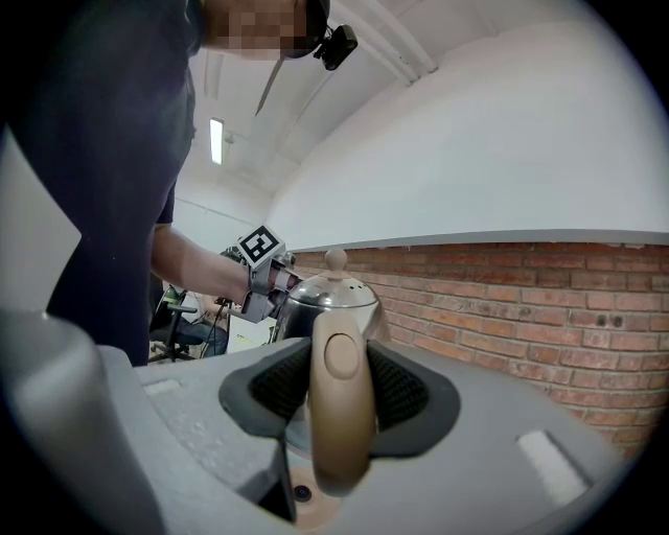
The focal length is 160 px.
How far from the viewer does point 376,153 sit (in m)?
0.86

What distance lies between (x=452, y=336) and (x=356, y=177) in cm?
100.2

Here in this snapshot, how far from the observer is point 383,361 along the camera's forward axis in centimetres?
7.7

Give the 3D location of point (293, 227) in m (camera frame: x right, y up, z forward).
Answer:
(-0.471, 0.383, 1.587)

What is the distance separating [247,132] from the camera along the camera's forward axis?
1693mm

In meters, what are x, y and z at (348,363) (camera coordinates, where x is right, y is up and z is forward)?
(0.006, -0.058, 0.083)

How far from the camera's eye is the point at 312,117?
1.44 meters

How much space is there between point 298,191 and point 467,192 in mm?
1830

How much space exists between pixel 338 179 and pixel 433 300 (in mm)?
1060

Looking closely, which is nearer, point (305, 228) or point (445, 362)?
point (445, 362)

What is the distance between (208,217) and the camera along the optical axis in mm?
2614

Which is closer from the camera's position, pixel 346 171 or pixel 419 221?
pixel 419 221

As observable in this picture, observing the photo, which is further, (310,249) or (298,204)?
(298,204)

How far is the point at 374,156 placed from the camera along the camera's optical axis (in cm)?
87.1

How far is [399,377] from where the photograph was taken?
63mm

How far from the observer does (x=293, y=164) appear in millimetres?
2250

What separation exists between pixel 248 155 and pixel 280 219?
140.8 centimetres
